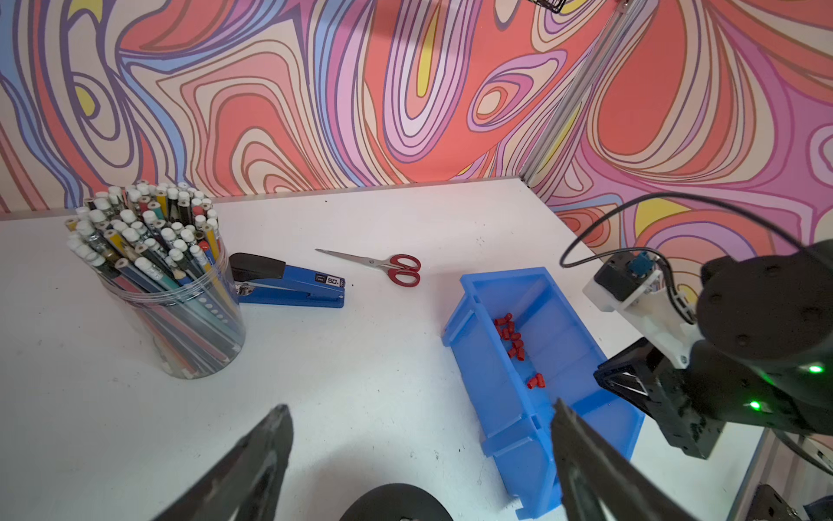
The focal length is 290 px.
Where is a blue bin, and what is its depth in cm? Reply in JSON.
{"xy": [516, 411], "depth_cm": 31.0}
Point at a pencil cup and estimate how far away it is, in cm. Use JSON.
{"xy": [189, 319], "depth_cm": 25.8}
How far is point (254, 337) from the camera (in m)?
0.367
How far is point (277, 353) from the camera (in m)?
0.363
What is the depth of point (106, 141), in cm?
39.1
